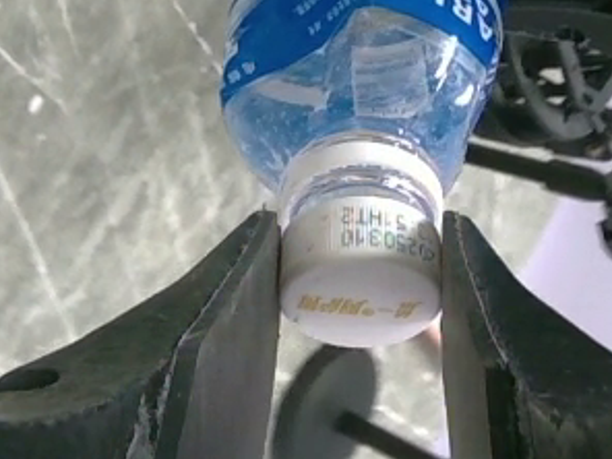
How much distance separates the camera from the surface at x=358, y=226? 139 mm
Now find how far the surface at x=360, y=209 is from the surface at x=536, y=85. 237 mm
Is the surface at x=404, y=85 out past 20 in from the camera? nope
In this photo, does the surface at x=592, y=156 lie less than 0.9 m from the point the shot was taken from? yep
